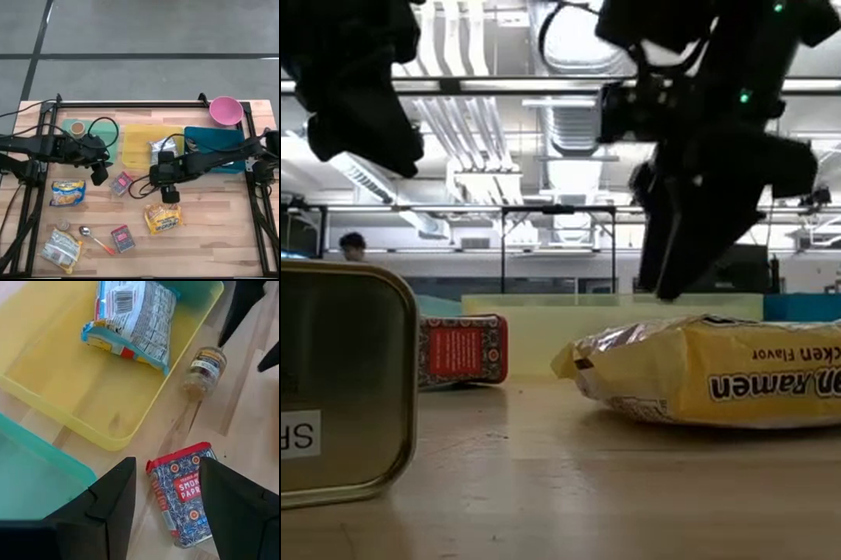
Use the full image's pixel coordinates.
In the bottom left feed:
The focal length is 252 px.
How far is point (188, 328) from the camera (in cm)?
35.9
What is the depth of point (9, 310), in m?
0.26
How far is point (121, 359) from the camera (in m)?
0.33
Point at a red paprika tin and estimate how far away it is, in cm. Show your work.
Pixel: (180, 502)
Opposite edges: (175, 452), (207, 539)
Apparent size = sqrt((207 - 175)^2 + (539 - 452)^2) = 93 px
Physical size: about 8.0 cm
Distance from the camera = focal length * physical size / apparent size = 252 * 8.0 / 93 = 21.7 cm
